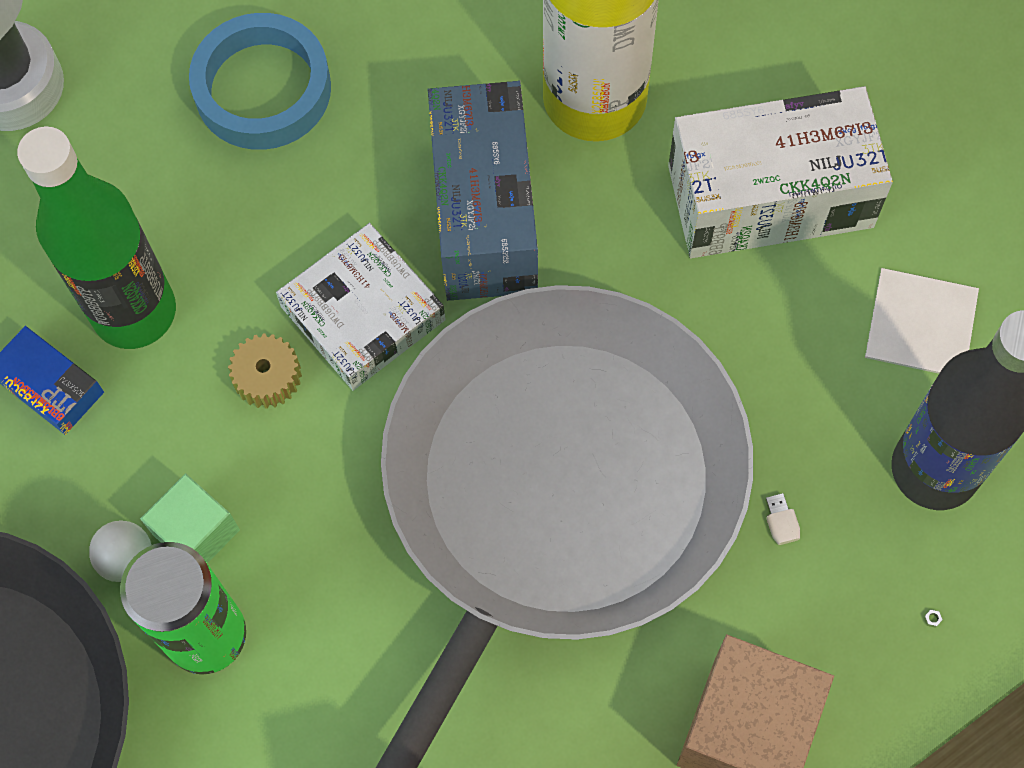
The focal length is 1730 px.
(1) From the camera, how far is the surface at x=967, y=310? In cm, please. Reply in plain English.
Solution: I'd say 118.9 cm.
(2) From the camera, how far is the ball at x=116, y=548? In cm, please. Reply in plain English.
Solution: I'd say 110.0 cm.
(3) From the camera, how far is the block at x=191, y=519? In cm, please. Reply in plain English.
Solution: I'd say 110.5 cm.
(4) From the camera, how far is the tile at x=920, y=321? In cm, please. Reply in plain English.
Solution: I'd say 118.6 cm.
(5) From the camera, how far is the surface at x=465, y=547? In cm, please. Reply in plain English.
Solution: I'd say 113.4 cm.
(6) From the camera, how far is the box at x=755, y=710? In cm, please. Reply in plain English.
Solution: I'd say 102.1 cm.
